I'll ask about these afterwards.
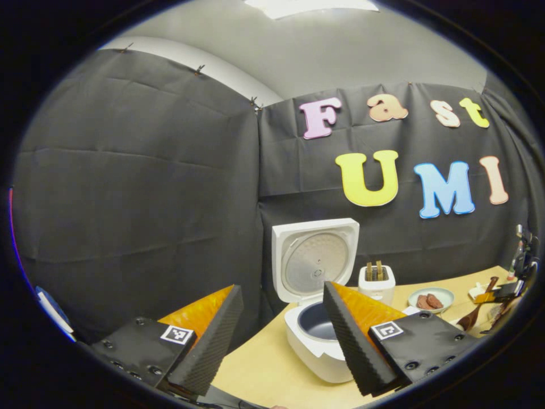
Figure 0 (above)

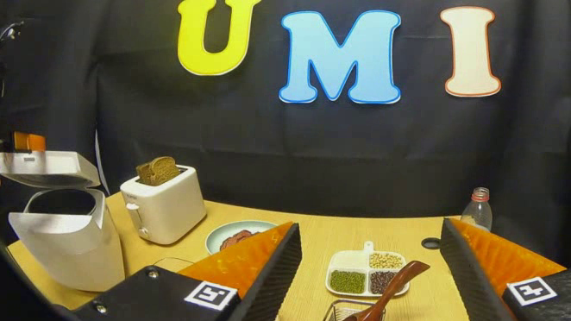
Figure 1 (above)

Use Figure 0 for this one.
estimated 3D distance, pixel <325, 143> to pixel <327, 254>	83.0 cm
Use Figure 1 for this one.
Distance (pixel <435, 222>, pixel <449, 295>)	30.4 cm
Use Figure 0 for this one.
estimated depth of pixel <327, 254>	46.9 cm
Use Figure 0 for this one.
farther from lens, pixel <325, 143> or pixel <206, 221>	Pixel <325, 143>
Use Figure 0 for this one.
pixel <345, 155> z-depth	93.7 cm
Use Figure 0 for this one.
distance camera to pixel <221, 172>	98.8 cm
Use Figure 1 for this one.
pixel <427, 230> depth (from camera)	61.1 cm
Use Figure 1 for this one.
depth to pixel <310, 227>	71.7 cm
